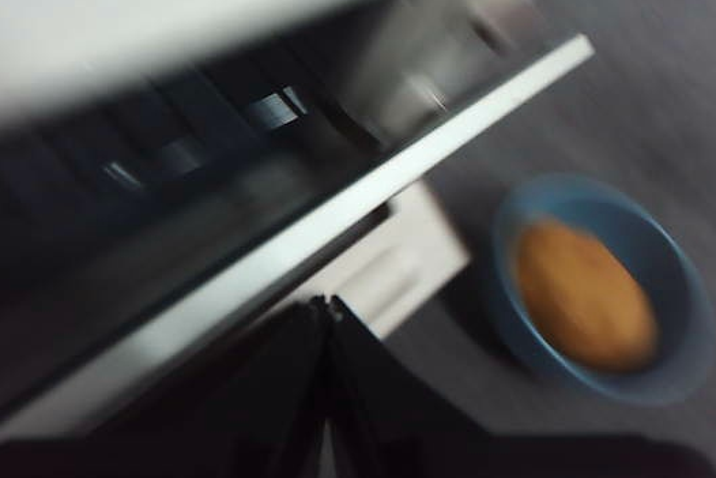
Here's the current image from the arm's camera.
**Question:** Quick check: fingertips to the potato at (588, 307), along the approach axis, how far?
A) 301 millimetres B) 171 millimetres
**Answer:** B)

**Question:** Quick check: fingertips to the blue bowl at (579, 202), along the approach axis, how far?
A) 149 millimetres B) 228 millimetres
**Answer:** B)

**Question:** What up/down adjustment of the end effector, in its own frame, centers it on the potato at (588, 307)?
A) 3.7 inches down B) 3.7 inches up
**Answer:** A)

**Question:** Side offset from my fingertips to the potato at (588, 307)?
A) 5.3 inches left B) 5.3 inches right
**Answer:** B)

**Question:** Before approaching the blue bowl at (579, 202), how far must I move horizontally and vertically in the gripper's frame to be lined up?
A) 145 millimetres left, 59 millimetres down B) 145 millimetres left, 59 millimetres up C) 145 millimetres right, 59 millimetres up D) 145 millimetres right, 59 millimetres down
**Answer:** D)

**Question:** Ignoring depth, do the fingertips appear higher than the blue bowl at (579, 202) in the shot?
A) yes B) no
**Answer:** B)

